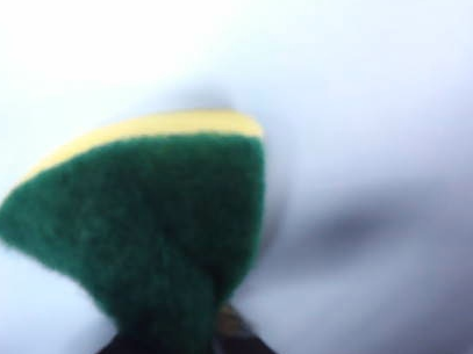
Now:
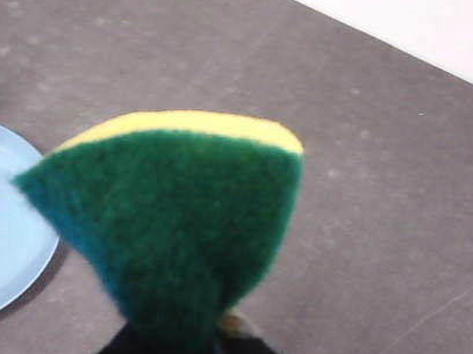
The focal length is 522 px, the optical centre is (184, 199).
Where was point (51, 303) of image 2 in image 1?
hidden
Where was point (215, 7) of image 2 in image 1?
out of view
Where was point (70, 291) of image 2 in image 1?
hidden
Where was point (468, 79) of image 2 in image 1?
out of view
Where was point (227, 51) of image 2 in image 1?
out of view
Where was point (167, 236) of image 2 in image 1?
moved
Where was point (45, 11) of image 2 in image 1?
out of view
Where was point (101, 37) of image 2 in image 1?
out of view
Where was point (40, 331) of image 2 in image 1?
hidden
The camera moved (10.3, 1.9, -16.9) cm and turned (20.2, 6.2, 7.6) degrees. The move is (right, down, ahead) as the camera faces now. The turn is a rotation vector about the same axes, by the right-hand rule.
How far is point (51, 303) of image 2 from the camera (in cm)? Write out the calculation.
In image 1: hidden, so can't triangulate
Depth by eye ≈ 43.0 cm
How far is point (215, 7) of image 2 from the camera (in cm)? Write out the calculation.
In image 1: out of view, so can't triangulate
Depth by eye ≈ 70.6 cm
